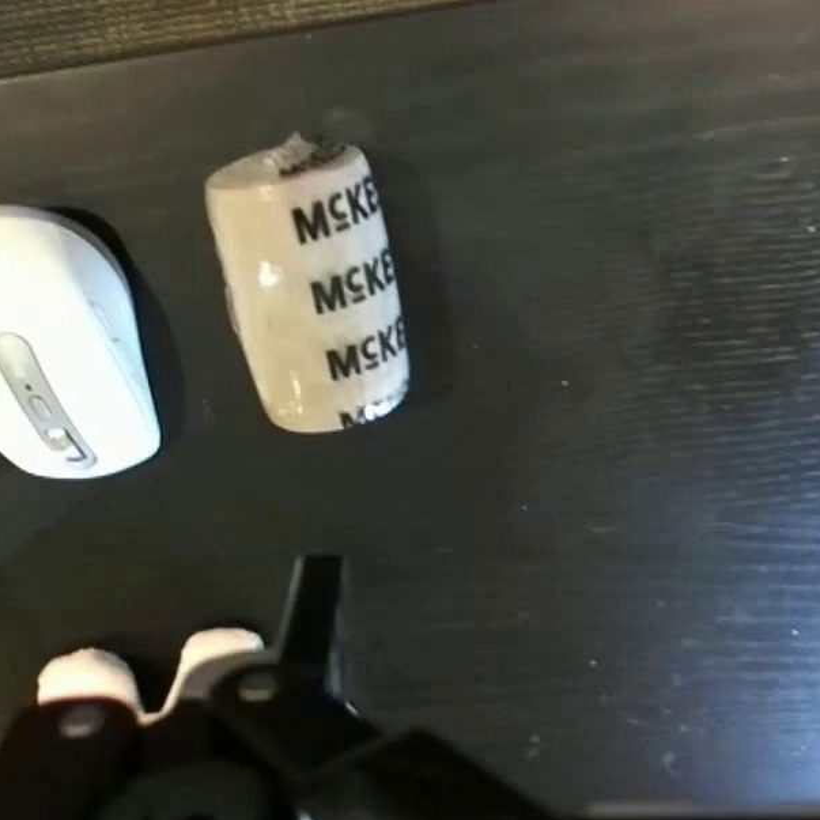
Query: If the box drawn around the white mouse is expanded until it covers the round package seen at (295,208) too, which vertical edge of the box stays where it was, the left or right one?
A. left
B. right
Result: A
Query: Going left to right through the image, is the white mouse the first of the round package and the white mouse you would count?
A. no
B. yes
Result: B
